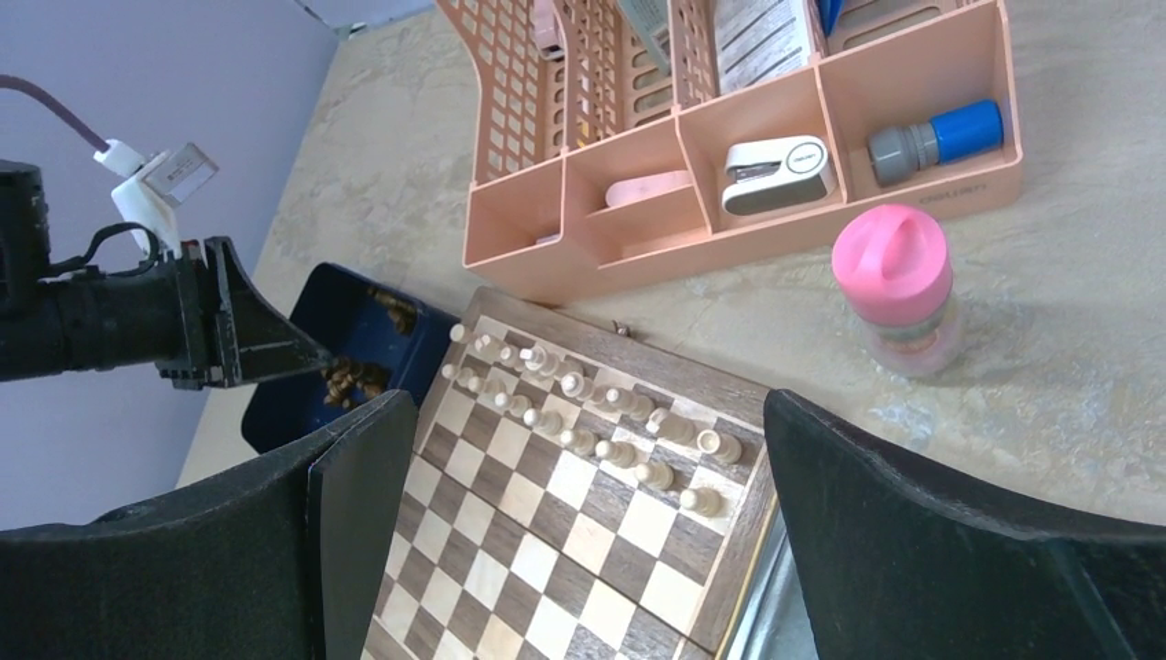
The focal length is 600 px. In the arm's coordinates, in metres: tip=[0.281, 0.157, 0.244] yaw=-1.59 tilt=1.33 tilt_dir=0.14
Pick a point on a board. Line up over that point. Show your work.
Board: pixel (556, 563)
Where the gripper would land: (818, 501)
Error right in the picture ≈ -0.158 m
Error up in the picture ≈ -0.029 m
Picture right, in the arm's axes = (cos(yaw), sin(yaw)) = (cos(-1.59), sin(-1.59)) = (-0.019, -1.000)
Picture up, in the arm's axes = (-sin(yaw), cos(yaw)) = (1.000, -0.019)
Move = error right × picture right + error up × picture up = -0.158 × (-0.019, -1.000) + (-0.029) × (1.000, -0.019) = (-0.026, 0.159) m
New position = tip + move = (0.281, 0.157) + (-0.026, 0.159) = (0.255, 0.316) m
Length of the move = √((-0.026)² + 0.159²) = 0.161 m
Already lined up (within 0.02 m)? 0.161 ≥ 0.02, so no
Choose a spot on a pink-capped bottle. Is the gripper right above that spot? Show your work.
Pink-capped bottle: pixel (888, 260)
Where the gripper would land: (818, 501)
Error right in the picture ≈ 0.067 m
Error up in the picture ≈ 0.069 m
Picture right, in the arm's axes = (cos(yaw), sin(yaw)) = (cos(-1.59), sin(-1.59)) = (-0.019, -1.000)
Picture up, in the arm's axes = (-sin(yaw), cos(yaw)) = (1.000, -0.019)
Move = error right × picture right + error up × picture up = 0.067 × (-0.019, -1.000) + 0.069 × (1.000, -0.019) = (0.068, -0.068) m
New position = tip + move = (0.281, 0.157) + (0.068, -0.068) = (0.349, 0.089) m
Length of the move = √(0.068² + (-0.068)²) = 0.096 m
Lined up (within 0.02 m)? 0.096 ≥ 0.02, so no
